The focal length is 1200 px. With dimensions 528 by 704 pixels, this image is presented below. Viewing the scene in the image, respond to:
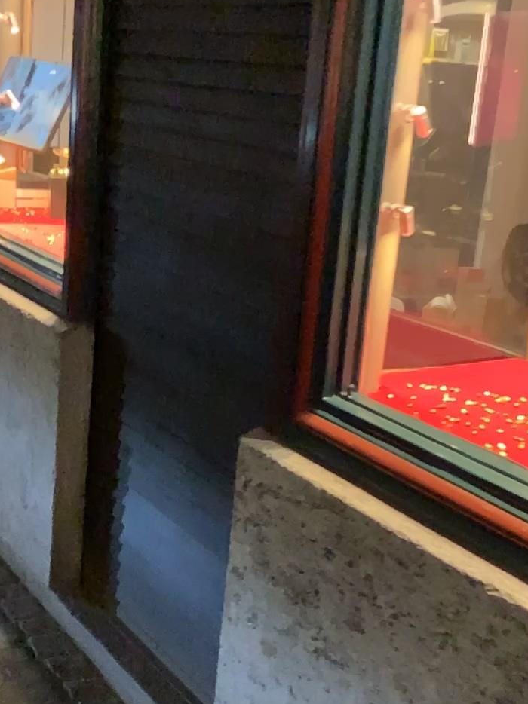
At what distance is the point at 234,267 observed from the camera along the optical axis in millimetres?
2356

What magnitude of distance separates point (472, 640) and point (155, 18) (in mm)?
1578

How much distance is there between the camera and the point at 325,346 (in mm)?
2054

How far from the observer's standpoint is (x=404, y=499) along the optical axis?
1.79 metres

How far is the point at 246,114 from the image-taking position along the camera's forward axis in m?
2.31

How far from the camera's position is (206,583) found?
246 cm

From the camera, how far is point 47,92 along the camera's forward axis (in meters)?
3.68

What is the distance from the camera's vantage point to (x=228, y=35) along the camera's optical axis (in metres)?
2.35

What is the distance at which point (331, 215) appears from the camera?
2001 millimetres

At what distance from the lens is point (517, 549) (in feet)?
5.19

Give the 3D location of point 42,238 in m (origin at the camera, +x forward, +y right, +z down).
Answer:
(3.64, -0.66, -0.33)

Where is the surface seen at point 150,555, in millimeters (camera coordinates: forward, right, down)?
(2665, -254, 453)

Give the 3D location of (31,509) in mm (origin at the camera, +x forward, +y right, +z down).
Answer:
(3189, -615, 420)
